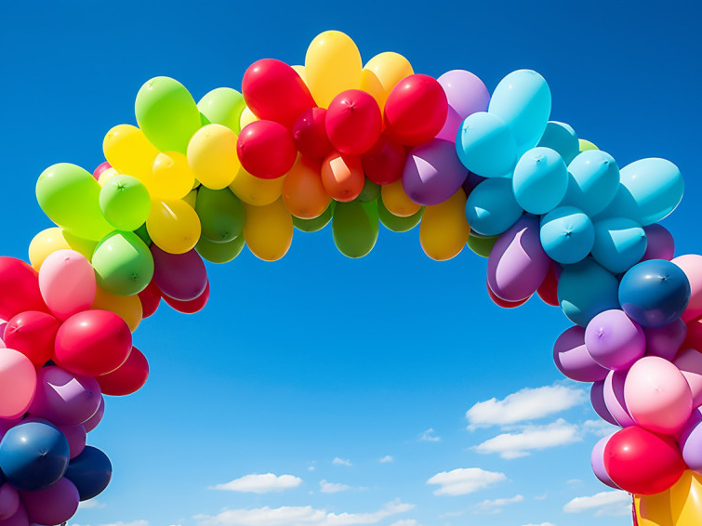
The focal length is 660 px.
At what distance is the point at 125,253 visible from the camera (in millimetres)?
3925

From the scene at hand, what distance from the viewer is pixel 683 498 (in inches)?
137

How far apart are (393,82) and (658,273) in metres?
1.98

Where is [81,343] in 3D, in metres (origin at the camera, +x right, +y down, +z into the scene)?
(-1.47, 0.44, 3.61)

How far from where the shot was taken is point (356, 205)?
463 centimetres

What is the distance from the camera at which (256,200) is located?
170 inches

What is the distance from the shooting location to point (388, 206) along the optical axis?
4.39m

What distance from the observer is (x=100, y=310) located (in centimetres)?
377

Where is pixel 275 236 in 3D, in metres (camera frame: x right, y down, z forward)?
(-0.50, -0.18, 4.42)

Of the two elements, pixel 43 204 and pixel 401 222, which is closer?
pixel 43 204

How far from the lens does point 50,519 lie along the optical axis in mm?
3604

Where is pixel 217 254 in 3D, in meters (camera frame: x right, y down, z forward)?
(-0.93, -0.06, 4.59)

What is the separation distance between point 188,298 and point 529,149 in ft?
7.86

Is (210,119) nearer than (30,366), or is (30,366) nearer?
(30,366)

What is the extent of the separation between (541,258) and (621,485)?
1.32 meters

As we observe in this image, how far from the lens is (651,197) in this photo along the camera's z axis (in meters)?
3.90

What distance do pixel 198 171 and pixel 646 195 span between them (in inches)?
106

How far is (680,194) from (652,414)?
1361 millimetres

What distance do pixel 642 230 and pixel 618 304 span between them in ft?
1.47

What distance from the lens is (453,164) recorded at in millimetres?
4106
